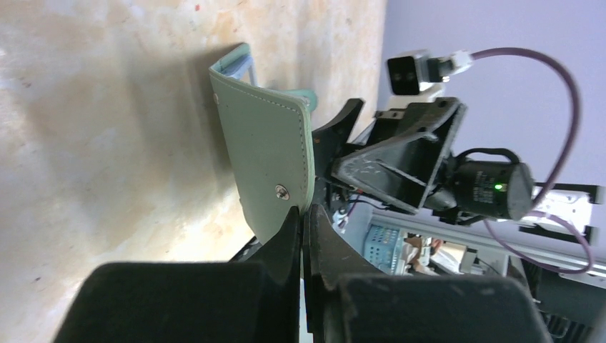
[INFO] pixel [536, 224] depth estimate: 19.5 in
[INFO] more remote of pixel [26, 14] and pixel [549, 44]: pixel [549, 44]
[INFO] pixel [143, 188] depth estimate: 6.6 in
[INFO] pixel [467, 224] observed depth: 15.2 in
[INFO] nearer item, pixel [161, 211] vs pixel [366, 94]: pixel [161, 211]
